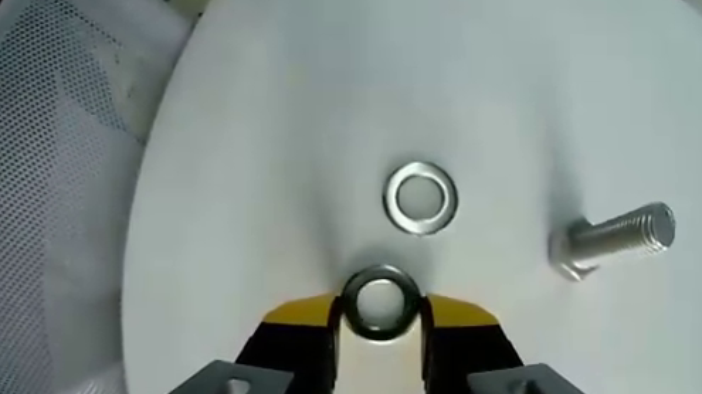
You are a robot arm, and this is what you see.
Given that the large bolt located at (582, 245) won't move, must the small washer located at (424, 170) go left or right to reach it?
A. right
B. left

A. right

With the gripper fingers opening to 0.018m, is the small washer too wide to fit between them?
A. Yes
B. No

A. Yes

Relative to the photo, should the small washer be pushed down or up so it arrives at the large bolt?
A. up
B. down

B. down

